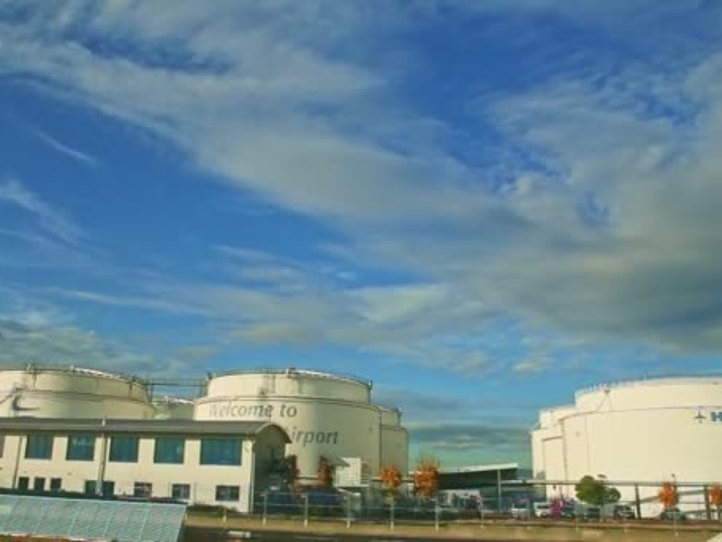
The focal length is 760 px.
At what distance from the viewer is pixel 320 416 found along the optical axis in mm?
64534

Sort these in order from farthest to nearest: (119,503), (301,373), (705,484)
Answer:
1. (301,373)
2. (705,484)
3. (119,503)

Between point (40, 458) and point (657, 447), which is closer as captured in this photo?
point (40, 458)

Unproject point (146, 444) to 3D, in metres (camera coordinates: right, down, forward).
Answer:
(-13.90, 11.24, 48.67)

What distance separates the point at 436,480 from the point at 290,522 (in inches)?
928

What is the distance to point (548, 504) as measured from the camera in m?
57.7

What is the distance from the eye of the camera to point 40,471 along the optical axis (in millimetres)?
50452

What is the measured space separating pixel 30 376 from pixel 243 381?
22153mm

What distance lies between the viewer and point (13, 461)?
51.2 meters

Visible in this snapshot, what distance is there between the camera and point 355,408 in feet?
222

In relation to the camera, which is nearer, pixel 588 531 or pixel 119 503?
pixel 119 503

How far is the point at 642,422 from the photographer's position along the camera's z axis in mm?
66008

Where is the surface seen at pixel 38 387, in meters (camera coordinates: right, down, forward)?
(-31.07, 11.24, 72.06)

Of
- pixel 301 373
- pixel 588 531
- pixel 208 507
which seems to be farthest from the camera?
pixel 301 373

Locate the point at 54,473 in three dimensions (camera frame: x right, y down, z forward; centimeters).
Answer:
(-2050, 1352, 5006)

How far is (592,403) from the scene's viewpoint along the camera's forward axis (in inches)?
2851

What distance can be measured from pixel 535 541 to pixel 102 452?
28.5 metres

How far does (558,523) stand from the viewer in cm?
3877

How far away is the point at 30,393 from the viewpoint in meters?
71.5

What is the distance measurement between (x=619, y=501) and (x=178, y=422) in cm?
3666

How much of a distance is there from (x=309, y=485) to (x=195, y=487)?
10.6m

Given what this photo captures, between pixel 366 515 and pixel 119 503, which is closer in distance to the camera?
pixel 119 503

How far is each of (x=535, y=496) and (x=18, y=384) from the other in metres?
50.8
